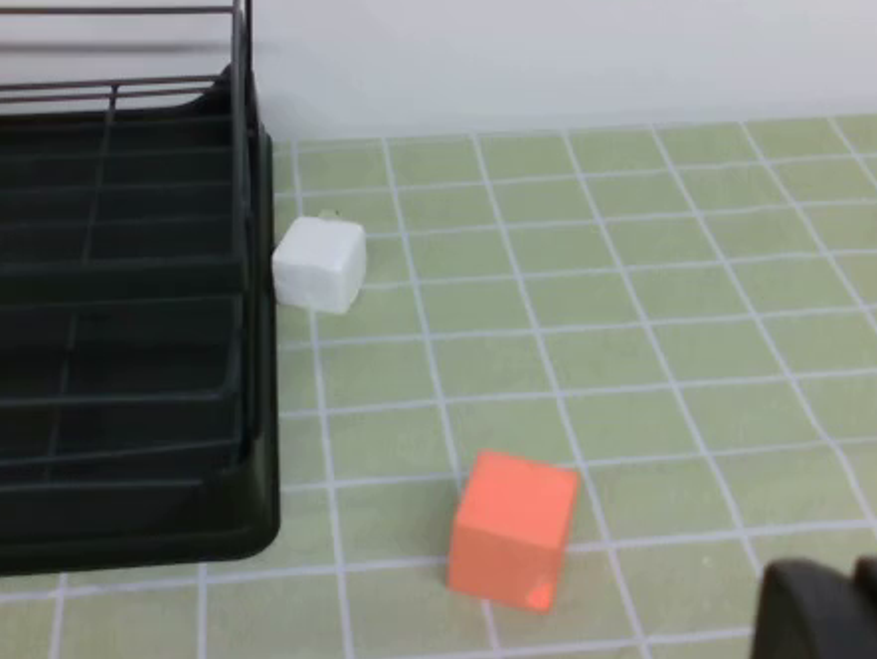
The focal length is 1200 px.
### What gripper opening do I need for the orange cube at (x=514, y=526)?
Just about 1.5 inches.

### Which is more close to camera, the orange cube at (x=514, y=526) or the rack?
The orange cube, I think.

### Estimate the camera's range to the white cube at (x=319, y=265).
It's roughly 21.5 inches from the lens.

